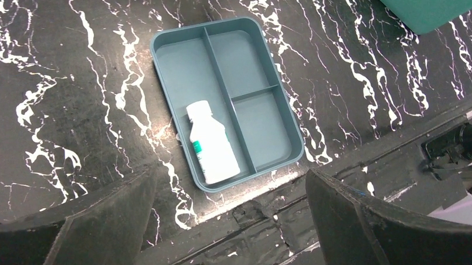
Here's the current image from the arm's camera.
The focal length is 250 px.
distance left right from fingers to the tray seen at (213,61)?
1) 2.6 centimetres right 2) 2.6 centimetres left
2

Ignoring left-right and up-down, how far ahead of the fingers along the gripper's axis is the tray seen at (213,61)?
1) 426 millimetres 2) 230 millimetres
2

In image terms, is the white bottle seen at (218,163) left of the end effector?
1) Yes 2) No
1

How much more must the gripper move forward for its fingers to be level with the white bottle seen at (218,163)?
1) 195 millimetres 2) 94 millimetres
2

